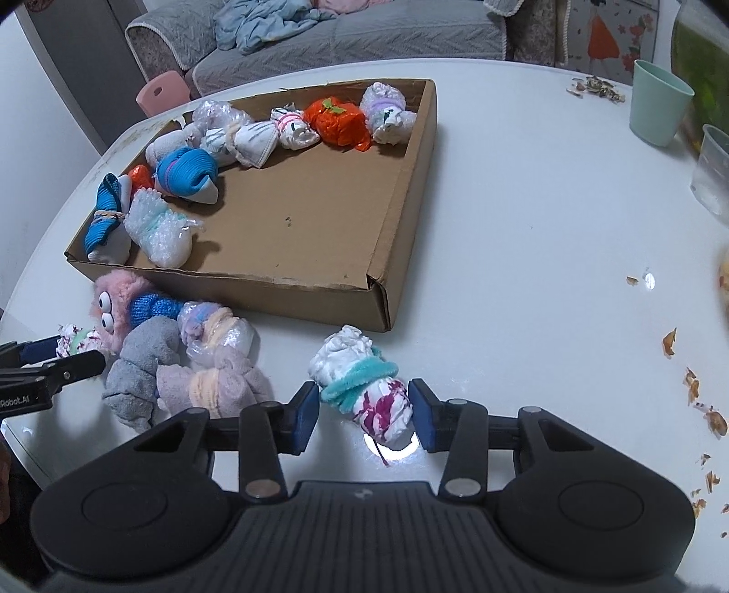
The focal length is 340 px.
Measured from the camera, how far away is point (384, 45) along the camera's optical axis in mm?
812

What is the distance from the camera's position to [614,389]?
14.0 centimetres

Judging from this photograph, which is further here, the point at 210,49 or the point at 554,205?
the point at 210,49

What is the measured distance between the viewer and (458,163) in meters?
0.239

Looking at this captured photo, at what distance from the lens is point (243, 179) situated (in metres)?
0.267

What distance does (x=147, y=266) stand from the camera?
0.244 m

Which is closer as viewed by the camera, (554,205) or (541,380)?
(541,380)

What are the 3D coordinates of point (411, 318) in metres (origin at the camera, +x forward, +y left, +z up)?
(0.182, -0.026, -0.004)

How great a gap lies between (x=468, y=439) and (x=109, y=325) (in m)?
0.221

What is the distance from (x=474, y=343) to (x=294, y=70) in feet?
3.803

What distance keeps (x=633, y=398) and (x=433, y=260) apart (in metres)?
0.145

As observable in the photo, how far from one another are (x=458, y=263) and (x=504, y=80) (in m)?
0.295

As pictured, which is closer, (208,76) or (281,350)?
(281,350)

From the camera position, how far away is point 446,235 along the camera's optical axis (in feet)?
0.677

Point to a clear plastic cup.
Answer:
(718, 169)

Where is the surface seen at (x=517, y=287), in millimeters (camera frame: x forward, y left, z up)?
(180, -89, 14)

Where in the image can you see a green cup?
(661, 110)

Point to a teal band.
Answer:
(365, 383)

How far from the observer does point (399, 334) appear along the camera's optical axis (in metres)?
0.179

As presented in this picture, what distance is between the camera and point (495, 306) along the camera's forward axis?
0.581ft
